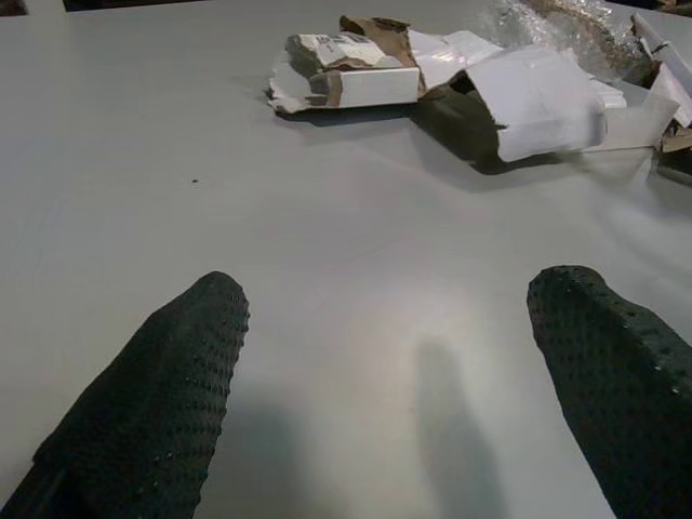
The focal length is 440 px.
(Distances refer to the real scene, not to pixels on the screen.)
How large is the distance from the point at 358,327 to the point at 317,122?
179mm

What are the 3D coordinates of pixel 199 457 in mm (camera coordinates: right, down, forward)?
(-25, 33, 72)

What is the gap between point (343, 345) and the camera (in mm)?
153

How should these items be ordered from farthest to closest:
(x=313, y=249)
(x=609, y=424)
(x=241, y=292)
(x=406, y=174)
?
(x=406, y=174)
(x=313, y=249)
(x=241, y=292)
(x=609, y=424)

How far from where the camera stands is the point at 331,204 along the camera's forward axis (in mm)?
219

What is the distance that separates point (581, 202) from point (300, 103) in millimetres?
179

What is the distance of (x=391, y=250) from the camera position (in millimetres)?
195

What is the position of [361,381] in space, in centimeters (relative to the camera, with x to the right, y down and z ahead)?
(0.4, 4.0, 14.3)

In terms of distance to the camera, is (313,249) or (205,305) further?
(313,249)

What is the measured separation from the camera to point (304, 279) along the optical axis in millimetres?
176

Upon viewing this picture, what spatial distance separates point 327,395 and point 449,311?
0.06 meters

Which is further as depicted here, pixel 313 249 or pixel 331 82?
pixel 331 82

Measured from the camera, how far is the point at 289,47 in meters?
0.33

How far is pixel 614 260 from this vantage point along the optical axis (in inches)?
8.07

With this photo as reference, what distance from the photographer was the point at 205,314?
3.13 inches

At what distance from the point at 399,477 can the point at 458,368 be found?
0.145 feet

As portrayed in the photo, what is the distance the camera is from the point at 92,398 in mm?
61

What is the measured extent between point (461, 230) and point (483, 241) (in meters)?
0.01

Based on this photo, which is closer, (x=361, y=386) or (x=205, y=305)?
(x=205, y=305)

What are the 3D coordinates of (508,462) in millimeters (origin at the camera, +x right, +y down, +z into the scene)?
(46, 59, 126)

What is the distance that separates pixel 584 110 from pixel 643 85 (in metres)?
0.13

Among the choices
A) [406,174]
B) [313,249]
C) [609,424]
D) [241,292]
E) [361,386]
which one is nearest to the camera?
[609,424]

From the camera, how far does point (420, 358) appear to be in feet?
0.50
